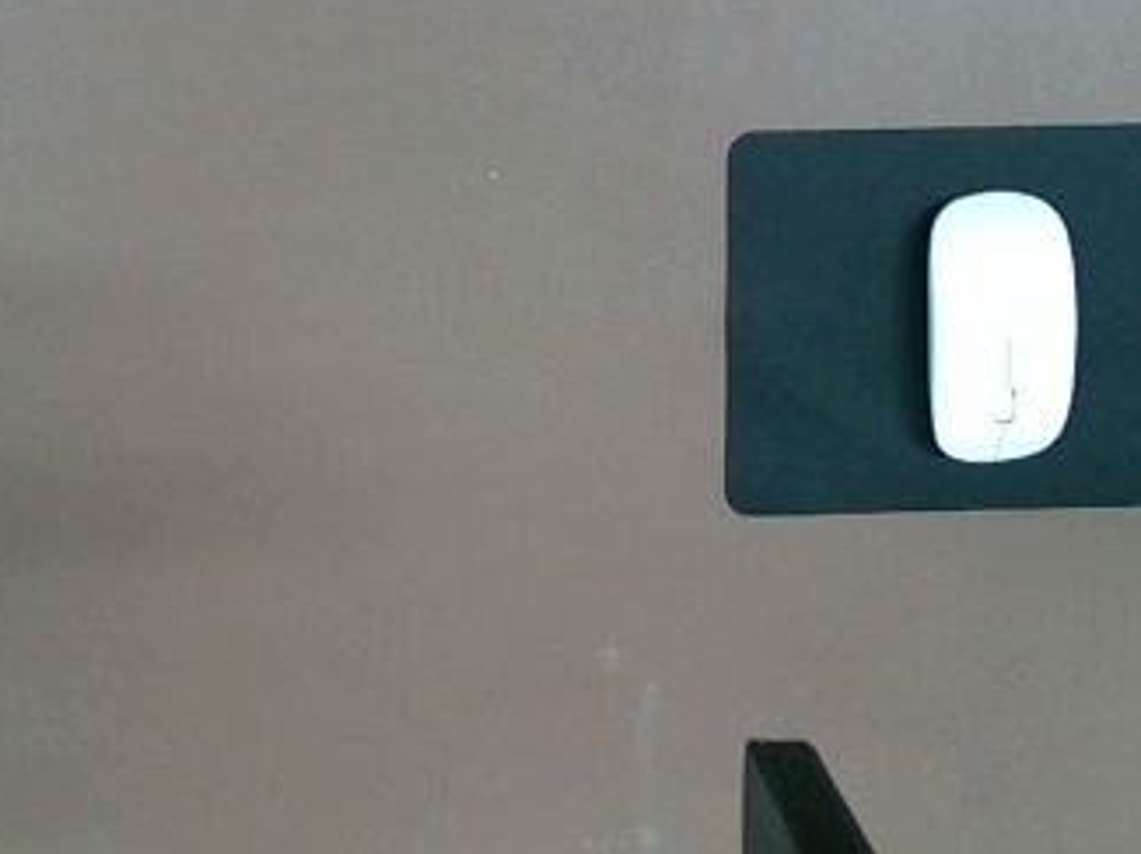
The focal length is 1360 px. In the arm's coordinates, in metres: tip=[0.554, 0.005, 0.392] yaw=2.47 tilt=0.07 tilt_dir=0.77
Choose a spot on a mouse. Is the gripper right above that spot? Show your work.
Mouse: at (999, 330)
Where the gripper would land: (418, 259)
Offset right in the image ≈ 0.233 m
Offset up in the image ≈ -0.029 m
Image right, in the arm's axes = (cos(yaw), sin(yaw)) = (cos(2.47), sin(2.47)) = (-0.783, 0.622)
Image up, in the arm's axes = (-sin(yaw), cos(yaw)) = (-0.622, -0.783)
Move = offset right × image right + offset up × image up = 0.233 × (-0.783, 0.622) + (-0.029) × (-0.622, -0.783) = (-0.164, 0.168) m
New position = tip + move = (0.554, 0.005) + (-0.164, 0.168) = (0.390, 0.173) m
Length of the move = √((-0.164)² + 0.168²) = 0.235 m
Lined up (within 0.02 m)? 0.235 ≥ 0.02, so no
